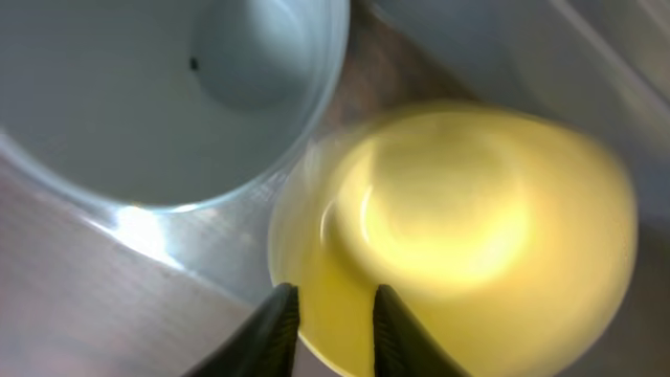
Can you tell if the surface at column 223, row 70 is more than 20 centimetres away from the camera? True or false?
False.
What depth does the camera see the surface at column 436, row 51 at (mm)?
151 millimetres.
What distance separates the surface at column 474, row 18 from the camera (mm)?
147 millimetres.
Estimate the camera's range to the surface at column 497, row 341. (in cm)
16.7 centimetres.
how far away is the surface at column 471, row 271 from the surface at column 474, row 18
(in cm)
11.8 centimetres.
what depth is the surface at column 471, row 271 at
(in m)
0.168 metres.
